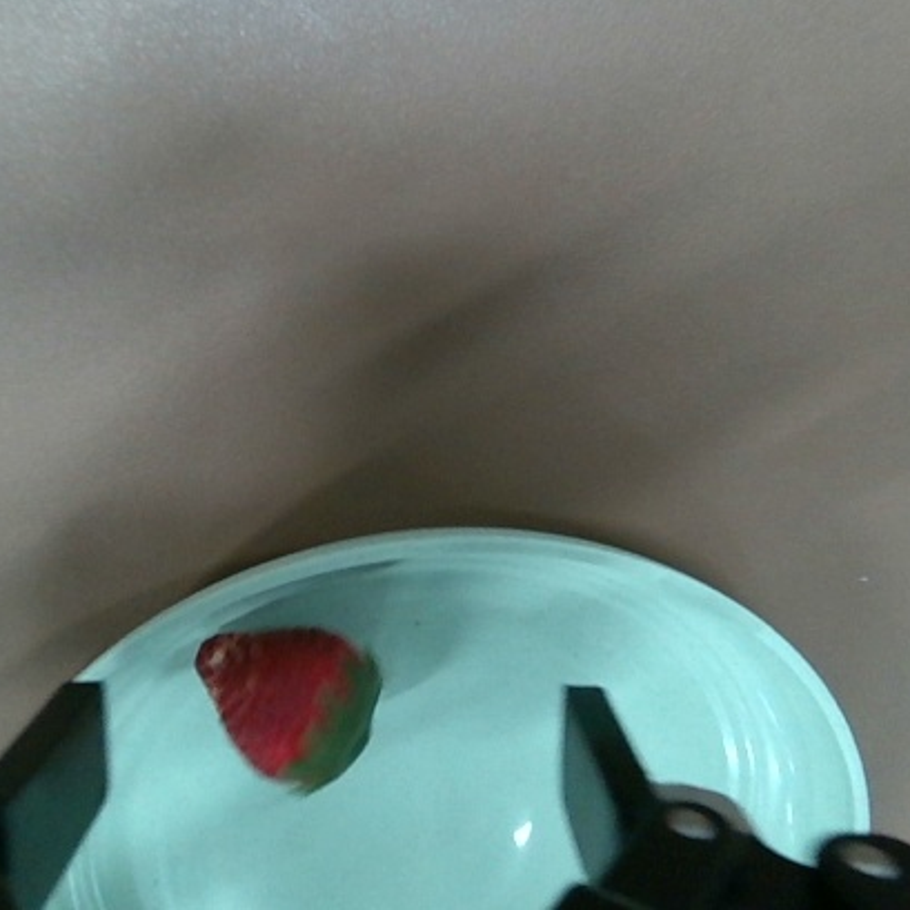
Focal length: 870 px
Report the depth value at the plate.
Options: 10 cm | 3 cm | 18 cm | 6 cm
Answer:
18 cm
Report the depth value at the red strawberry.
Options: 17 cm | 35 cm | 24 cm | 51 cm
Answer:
17 cm
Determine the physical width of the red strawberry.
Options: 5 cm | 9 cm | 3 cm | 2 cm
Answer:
3 cm
